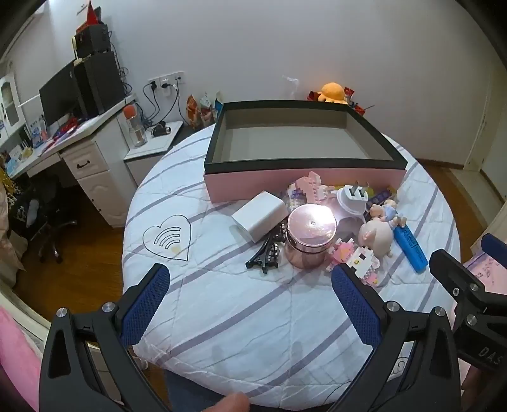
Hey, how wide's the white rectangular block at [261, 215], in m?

Around 0.052 meters.

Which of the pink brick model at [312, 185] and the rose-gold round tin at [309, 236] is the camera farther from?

The pink brick model.

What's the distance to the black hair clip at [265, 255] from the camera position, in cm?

Around 18.8 centimeters.

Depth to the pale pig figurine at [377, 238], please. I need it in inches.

Around 6.3 inches.

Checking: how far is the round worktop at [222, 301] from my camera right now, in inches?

Around 6.5 inches.

